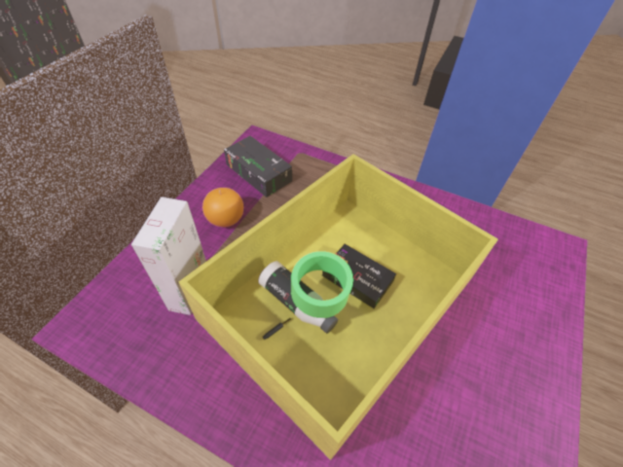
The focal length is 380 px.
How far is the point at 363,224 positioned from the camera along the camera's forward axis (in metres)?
0.774

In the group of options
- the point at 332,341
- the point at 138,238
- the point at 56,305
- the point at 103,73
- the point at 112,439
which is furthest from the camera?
the point at 112,439

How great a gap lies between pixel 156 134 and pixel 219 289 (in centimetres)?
62.8

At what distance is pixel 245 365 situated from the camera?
0.550m

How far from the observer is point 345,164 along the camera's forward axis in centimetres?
71.2

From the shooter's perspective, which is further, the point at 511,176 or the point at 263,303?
the point at 511,176

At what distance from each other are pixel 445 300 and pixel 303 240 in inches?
11.90

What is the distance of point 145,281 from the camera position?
26.64 inches

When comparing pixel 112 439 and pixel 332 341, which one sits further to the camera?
pixel 112 439

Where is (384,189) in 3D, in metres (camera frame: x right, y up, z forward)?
(0.138, 0.084, 0.716)

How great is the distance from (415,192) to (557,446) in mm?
431

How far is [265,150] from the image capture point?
2.765ft

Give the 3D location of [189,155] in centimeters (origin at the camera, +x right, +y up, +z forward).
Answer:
(-39.3, 25.2, 121.3)

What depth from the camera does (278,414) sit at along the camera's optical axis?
54.6cm

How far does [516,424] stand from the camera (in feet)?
1.799

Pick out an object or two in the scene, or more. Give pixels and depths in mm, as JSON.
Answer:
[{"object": "bottle", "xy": [282, 290], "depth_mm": 620}, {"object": "box", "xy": [258, 165], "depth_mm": 810}]

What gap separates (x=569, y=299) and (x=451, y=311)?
22.6 cm

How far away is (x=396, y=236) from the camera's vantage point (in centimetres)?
75.6
